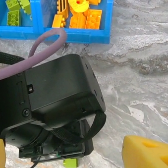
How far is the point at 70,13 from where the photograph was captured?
47.8 cm

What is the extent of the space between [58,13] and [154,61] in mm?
244

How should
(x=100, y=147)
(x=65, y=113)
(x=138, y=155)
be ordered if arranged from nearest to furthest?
(x=138, y=155), (x=65, y=113), (x=100, y=147)

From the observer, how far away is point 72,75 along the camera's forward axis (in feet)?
0.495

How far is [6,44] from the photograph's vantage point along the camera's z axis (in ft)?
1.541

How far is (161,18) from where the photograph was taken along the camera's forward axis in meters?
0.462

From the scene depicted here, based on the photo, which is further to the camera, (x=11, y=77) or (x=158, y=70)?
(x=158, y=70)

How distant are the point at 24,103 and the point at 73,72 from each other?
4.8cm

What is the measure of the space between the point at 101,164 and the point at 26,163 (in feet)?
0.462

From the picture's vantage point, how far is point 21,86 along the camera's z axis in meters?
0.160

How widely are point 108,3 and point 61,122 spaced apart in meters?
0.264

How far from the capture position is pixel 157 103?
15.46 inches

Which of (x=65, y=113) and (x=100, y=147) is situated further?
(x=100, y=147)

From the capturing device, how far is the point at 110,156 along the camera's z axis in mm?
364

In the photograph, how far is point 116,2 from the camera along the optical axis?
19.27 inches

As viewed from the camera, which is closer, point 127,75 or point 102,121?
point 102,121

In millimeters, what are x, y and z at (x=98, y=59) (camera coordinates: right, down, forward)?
(32, -54, 436)

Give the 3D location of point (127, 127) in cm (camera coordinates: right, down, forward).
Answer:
(8.0, 8.1, 38.0)

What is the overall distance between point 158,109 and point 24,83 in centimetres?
30.1

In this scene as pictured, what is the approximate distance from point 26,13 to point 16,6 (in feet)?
0.107

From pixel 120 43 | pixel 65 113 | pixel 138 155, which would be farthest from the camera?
pixel 120 43

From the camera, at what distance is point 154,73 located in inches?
16.34

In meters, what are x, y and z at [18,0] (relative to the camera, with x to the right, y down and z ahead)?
(-0.175, -0.222, 0.487)
